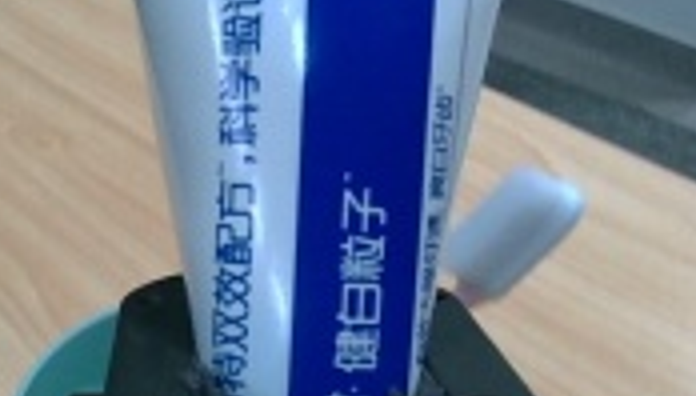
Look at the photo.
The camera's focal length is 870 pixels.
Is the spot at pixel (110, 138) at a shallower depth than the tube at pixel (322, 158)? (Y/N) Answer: N
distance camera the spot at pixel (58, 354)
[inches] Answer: About 8.2 in
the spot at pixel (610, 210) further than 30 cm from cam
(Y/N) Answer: Y
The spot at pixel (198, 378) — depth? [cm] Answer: About 8.0 cm
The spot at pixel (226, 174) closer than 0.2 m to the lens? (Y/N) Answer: Y
